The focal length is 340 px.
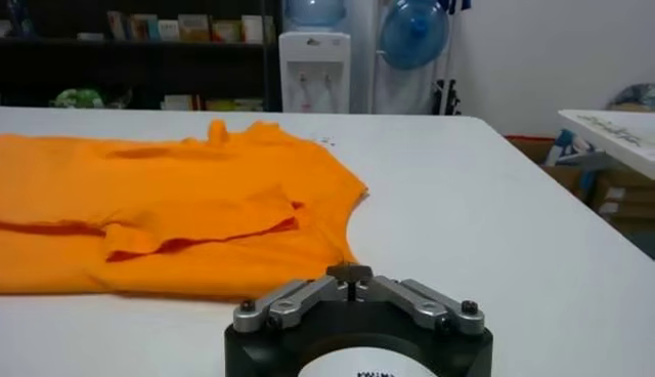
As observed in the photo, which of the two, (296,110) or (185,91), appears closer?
(296,110)

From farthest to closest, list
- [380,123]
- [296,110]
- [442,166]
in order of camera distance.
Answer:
1. [296,110]
2. [380,123]
3. [442,166]

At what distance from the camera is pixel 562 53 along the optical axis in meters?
1.687

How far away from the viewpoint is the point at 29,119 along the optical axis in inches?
23.65

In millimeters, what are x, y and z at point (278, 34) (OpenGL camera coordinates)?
(-256, 756, -1624)

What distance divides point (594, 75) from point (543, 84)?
245 mm

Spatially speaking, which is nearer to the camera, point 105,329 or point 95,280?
point 105,329

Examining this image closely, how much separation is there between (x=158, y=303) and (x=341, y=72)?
134.9cm

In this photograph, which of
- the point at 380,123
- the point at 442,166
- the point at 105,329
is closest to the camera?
the point at 105,329

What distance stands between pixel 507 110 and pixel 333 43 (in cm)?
108.1

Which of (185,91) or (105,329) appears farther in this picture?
(185,91)

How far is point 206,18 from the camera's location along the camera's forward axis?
5.213ft

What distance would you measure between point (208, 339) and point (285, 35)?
1373mm

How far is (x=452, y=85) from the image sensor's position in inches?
65.01

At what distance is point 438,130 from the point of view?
0.550 m

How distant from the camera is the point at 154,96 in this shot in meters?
1.856

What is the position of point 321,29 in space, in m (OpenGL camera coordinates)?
(-0.041, 0.691, -1.438)

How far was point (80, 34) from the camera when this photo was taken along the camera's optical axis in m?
1.638

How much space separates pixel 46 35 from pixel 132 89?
0.440m

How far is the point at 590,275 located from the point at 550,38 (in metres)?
1.856

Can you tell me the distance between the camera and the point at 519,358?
19.0 cm

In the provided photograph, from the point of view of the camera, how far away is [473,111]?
1843 millimetres

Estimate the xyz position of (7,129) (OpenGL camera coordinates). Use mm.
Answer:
(-531, 99, -547)
